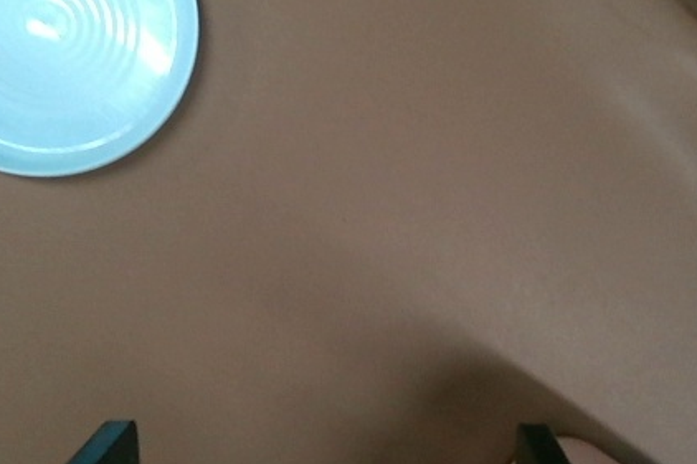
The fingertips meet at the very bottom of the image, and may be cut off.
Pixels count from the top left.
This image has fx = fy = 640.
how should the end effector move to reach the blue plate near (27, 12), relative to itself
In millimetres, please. left 196 mm, up 166 mm, forward 235 mm
